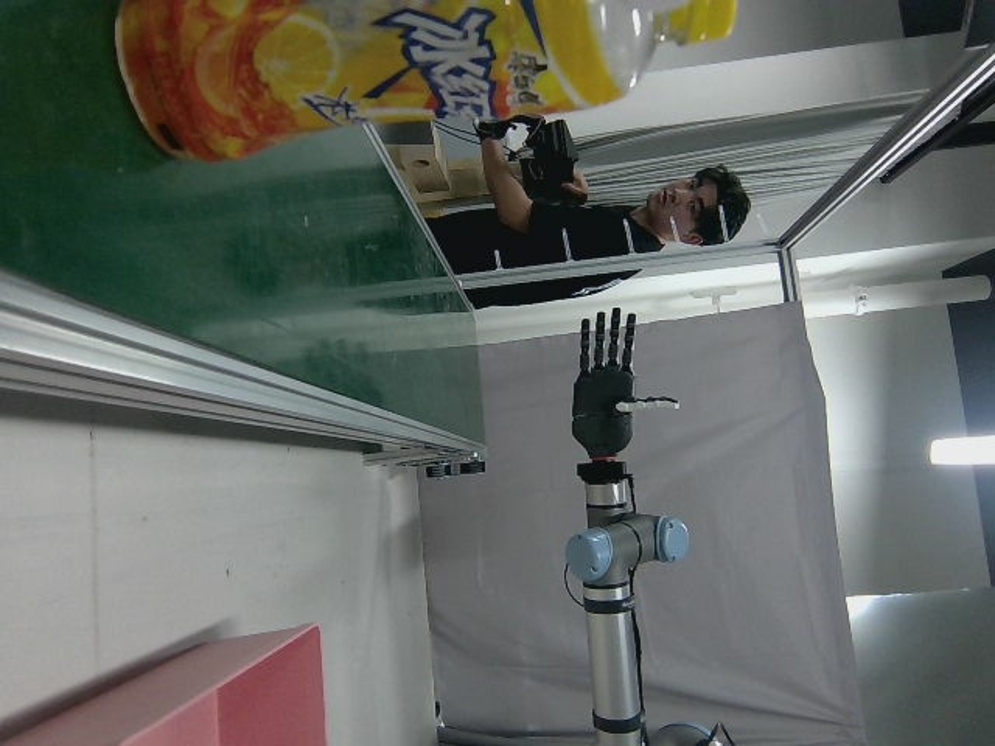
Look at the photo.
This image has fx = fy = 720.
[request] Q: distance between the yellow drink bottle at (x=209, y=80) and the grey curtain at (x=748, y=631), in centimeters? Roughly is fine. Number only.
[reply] 163
